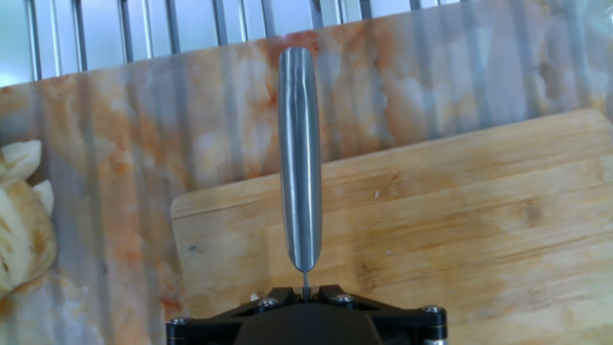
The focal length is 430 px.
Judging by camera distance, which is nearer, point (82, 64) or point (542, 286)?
point (542, 286)

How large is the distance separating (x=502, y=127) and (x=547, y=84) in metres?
0.058

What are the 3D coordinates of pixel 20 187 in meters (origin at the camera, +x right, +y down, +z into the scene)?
(-0.218, 0.006, 0.326)

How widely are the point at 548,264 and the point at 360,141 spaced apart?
0.550 ft

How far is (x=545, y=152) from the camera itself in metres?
0.326

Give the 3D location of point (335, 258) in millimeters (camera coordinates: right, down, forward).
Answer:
(19, 61, 330)

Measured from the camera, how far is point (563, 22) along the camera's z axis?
346mm

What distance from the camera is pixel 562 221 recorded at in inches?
12.73

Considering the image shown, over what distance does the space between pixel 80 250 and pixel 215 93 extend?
0.557ft

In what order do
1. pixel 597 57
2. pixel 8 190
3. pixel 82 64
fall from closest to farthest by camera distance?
pixel 8 190 < pixel 597 57 < pixel 82 64

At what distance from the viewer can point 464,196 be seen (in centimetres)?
32.7

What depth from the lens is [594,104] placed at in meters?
0.342

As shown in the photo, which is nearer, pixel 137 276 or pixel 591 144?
pixel 591 144

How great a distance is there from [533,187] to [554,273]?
2.57 inches

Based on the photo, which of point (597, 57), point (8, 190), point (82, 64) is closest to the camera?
point (8, 190)

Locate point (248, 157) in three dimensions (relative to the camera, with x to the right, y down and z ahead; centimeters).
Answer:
(-5.1, -1.7, 35.4)

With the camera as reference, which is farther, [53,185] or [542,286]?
[53,185]

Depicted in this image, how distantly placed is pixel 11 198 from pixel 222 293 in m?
0.168

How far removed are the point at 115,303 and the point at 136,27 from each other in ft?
0.752

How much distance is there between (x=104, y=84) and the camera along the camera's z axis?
362 mm

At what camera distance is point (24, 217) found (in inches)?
12.71

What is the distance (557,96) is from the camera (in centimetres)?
34.4

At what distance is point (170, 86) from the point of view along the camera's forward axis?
359 mm
